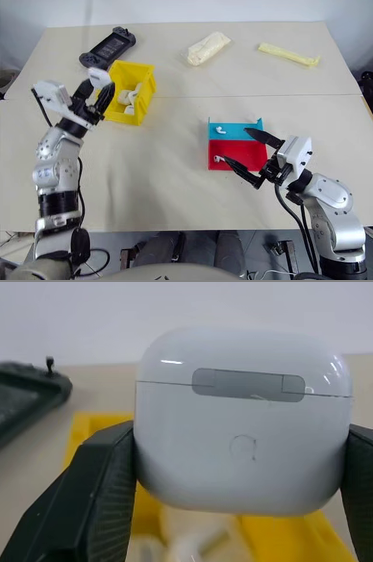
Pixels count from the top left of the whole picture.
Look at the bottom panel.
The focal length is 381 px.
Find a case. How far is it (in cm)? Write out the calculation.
Location: (242, 420)
Edge pixels: (135, 415), (348, 428)
Size in pixels = √((348 - 135)² + (428 - 415)²) = 213 px
Real size ≈ 5.0 cm
Depth = focal length × real size / size in pixels = 381 × 5.0 / 213 = 8.9 cm
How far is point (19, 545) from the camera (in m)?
0.060
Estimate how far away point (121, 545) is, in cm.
8.0
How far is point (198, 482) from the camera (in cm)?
8.9
